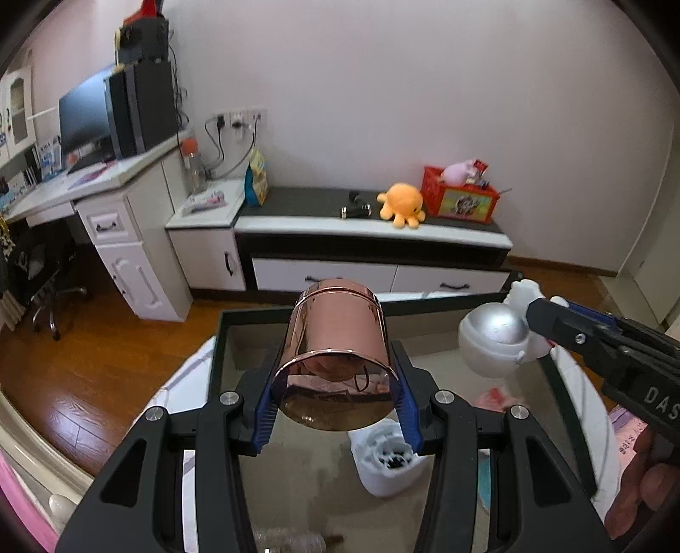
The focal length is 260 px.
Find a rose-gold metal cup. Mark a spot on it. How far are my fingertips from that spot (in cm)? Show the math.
Where the fingertips would meet: pixel (333, 348), depth ≈ 13.1 cm
Rose-gold metal cup: pixel (334, 375), depth ≈ 8.2 cm
Forward = object depth - fingertip depth = 8.2 - 13.1 = -4.9 cm
Right of the fingertips ≈ 0.0 cm
Down from the fingertips ≈ -0.4 cm
Distance = sqrt(forward^2 + right^2 + down^2) = sqrt((-4.9)^2 + 0.0^2 + (-0.4)^2) = 4.9 cm
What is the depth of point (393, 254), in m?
1.013
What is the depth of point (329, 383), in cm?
8.3
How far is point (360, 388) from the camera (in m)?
0.085
